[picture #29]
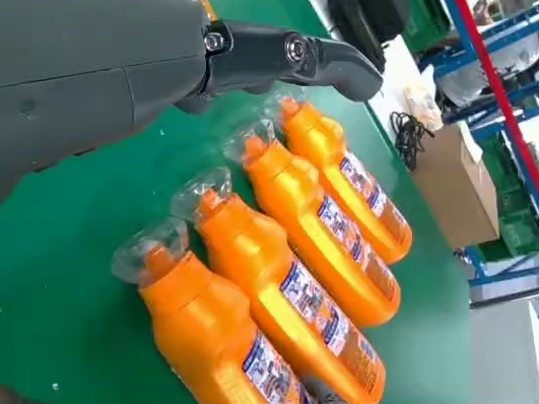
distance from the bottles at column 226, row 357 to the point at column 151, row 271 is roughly 8.0 cm
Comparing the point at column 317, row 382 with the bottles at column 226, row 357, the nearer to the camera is the bottles at column 226, row 357.
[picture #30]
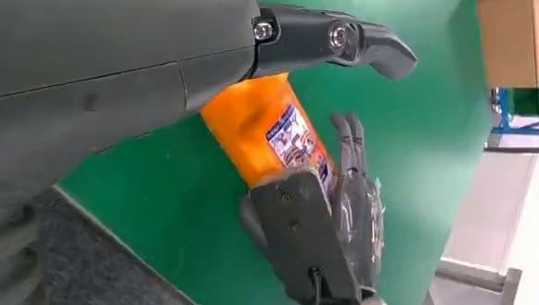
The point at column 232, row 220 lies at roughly 37.3 cm from the camera.
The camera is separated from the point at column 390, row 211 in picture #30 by 60.4 cm.
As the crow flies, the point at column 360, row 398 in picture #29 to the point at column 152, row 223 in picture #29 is 25.2 cm.
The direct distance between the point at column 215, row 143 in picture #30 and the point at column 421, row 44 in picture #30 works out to 45.6 cm.
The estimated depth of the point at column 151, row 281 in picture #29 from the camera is 30.9 cm.
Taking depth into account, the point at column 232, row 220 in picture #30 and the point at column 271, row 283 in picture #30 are 9.6 cm apart.
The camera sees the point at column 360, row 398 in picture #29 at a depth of 40.6 cm.
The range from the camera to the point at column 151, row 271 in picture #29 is 30.9 cm.
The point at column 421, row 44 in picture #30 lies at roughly 65.1 cm from the camera.
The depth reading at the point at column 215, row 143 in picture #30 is 35.5 cm.
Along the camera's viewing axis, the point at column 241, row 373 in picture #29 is 31.4 cm out.
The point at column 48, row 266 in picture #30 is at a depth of 100.6 cm.
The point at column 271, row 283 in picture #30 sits 41.7 cm from the camera.
